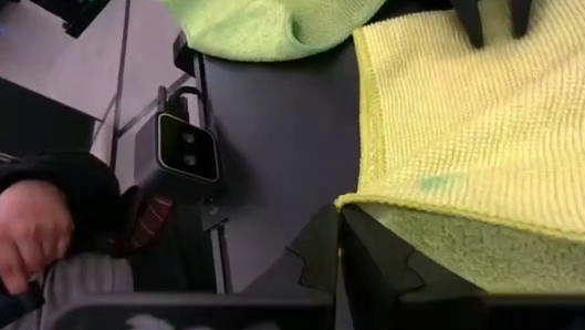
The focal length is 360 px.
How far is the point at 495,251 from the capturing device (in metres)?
0.126

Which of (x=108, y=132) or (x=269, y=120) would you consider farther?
(x=108, y=132)

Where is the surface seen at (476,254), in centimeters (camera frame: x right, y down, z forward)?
(6.7, 3.3, 12.9)

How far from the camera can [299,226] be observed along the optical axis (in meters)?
0.194

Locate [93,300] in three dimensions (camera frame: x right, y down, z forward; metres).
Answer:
(-0.019, 0.013, 0.035)

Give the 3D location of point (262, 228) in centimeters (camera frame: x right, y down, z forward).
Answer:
(-1.7, 3.7, 20.9)

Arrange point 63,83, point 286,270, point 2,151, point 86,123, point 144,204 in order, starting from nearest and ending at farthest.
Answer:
1. point 286,270
2. point 144,204
3. point 2,151
4. point 86,123
5. point 63,83

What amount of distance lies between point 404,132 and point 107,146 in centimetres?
237.1

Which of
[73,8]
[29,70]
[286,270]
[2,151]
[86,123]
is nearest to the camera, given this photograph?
[286,270]

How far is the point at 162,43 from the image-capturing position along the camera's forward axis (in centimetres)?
227.1

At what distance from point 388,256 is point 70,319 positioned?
0.054 m

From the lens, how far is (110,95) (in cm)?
244.4

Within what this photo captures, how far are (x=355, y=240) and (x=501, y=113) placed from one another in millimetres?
102

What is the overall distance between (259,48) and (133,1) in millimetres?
3210

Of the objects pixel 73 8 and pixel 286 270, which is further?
pixel 73 8

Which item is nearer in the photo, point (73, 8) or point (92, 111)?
point (73, 8)

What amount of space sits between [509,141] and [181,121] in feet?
0.609

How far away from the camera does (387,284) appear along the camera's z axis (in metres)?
0.061

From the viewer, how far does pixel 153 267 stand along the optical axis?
1.968 ft

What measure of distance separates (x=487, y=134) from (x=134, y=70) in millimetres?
2585

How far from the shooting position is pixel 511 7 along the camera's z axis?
0.490ft

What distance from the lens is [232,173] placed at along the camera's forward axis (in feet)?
0.787

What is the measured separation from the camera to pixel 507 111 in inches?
5.59
